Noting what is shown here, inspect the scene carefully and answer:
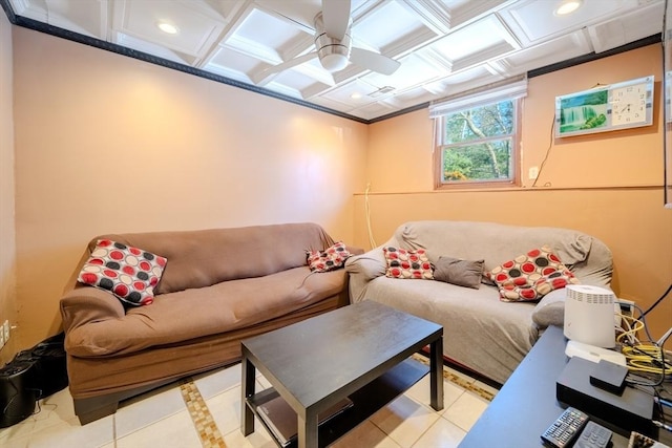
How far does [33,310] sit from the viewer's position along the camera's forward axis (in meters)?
2.07

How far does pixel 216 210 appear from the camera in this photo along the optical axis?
9.54ft

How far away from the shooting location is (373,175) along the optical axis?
4.28 m

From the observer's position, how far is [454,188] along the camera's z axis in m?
3.38

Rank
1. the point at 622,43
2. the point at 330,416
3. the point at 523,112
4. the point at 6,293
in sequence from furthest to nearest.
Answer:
the point at 523,112, the point at 622,43, the point at 6,293, the point at 330,416

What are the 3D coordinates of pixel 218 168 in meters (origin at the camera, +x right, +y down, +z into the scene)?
(-1.22, -0.58, 2.90)

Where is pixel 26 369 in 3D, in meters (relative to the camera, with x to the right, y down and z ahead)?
(-1.72, 0.81, 1.55)

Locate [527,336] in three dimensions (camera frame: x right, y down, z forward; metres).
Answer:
(1.13, 0.66, 1.64)

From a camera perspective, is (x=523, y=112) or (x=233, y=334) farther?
(x=523, y=112)

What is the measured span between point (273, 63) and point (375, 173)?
7.15 feet

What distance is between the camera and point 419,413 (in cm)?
159

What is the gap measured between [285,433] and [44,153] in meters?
2.58

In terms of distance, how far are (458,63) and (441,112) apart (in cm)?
80

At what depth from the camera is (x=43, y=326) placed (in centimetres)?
211

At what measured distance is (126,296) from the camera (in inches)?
74.7

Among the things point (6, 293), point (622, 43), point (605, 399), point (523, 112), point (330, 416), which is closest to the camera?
point (605, 399)

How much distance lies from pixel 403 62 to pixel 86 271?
9.76ft

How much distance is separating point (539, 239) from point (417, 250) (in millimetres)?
1050

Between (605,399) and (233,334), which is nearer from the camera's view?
(605,399)

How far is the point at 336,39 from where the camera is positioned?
1749 mm

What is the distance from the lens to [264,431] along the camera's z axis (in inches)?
58.1

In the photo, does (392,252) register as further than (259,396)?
Yes

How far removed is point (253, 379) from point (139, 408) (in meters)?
0.79
